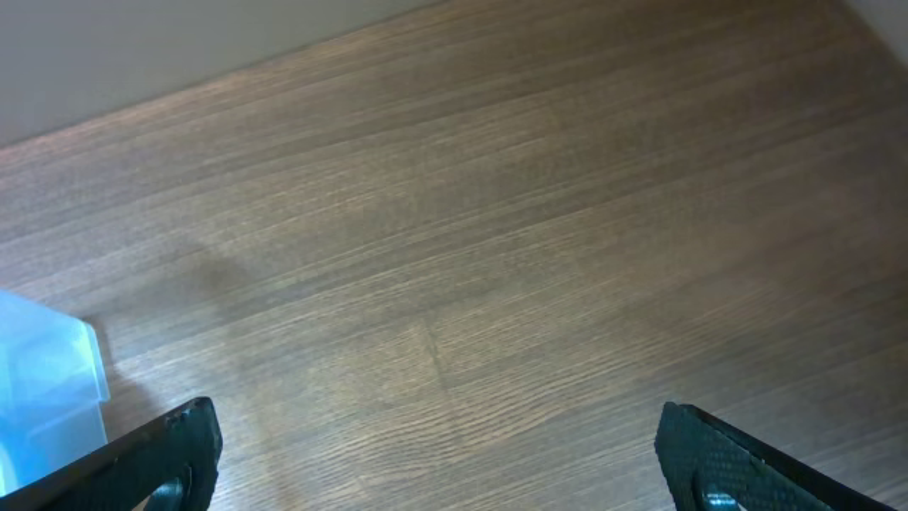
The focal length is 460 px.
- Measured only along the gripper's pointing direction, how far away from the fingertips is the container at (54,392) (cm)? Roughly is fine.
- 16cm
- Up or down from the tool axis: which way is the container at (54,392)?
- down
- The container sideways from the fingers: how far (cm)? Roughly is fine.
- 26cm left
